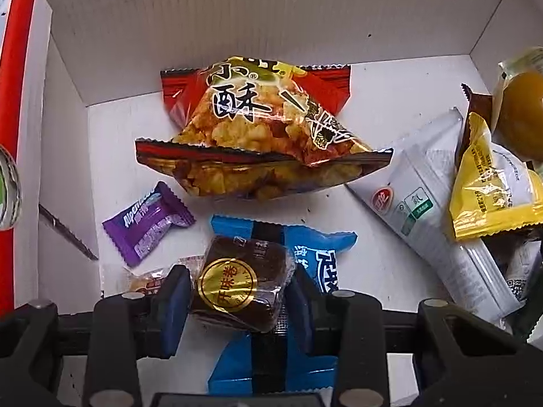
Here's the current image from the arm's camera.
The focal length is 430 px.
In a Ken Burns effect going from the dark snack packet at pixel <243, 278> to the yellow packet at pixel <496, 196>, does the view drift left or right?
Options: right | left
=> right
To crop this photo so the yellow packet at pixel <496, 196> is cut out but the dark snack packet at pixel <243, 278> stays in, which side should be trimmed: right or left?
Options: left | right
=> right
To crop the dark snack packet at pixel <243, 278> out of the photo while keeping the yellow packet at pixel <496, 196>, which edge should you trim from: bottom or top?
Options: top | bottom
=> bottom
